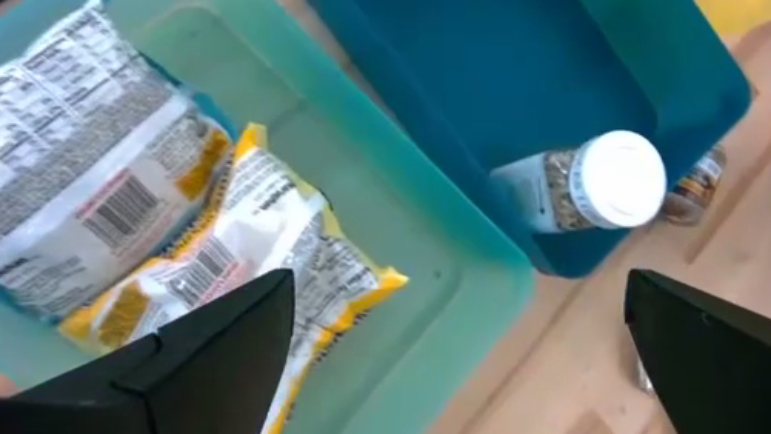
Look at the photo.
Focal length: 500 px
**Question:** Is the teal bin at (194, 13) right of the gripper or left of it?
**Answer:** Left.

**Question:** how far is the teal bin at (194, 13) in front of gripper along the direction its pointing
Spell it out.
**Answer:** Two hundred four millimetres.

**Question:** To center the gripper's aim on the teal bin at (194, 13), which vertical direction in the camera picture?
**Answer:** Up.

